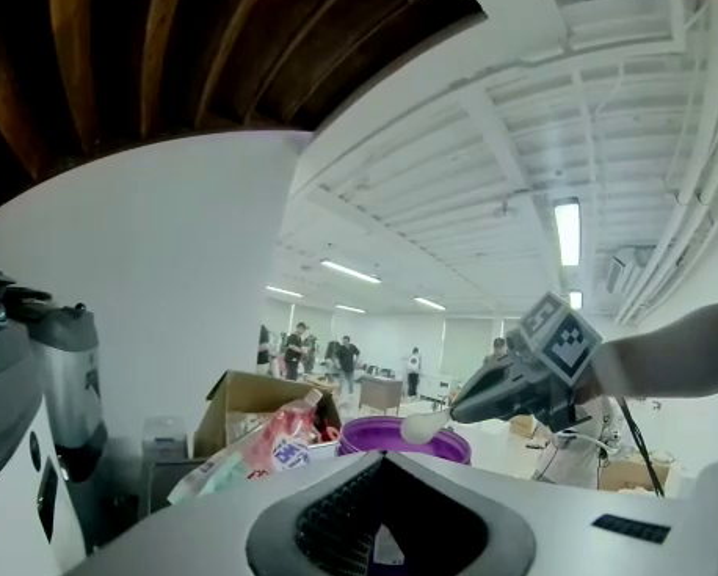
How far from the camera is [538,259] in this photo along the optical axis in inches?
109.19

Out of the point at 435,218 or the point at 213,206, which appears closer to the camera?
the point at 213,206

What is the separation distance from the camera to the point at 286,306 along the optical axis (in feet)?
15.34

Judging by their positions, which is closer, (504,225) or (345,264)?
(504,225)

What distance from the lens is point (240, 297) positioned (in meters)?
1.33

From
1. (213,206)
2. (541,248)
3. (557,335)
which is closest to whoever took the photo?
(557,335)

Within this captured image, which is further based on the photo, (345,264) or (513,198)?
(345,264)

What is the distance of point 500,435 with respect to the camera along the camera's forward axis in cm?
218.9

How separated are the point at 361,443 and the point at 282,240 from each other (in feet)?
12.84

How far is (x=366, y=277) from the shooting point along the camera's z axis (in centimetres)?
426.9

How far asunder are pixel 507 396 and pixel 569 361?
78 mm

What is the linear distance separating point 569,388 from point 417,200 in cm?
247.8

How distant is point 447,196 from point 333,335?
3425 mm

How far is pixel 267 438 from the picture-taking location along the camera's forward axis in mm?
270

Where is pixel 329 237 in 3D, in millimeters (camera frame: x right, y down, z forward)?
(-428, -745, 3548)

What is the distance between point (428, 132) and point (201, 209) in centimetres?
154.1

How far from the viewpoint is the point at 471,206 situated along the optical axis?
89.35 inches

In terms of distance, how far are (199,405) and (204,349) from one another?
31.9 cm

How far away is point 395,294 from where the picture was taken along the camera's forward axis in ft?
15.19

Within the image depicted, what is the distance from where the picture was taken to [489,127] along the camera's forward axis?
118.6 cm

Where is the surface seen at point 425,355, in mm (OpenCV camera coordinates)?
(1309, 1308, 4391)

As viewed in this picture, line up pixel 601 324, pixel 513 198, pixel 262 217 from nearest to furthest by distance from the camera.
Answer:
pixel 262 217, pixel 513 198, pixel 601 324

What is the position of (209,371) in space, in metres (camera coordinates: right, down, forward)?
(-0.837, 0.427, 1.150)
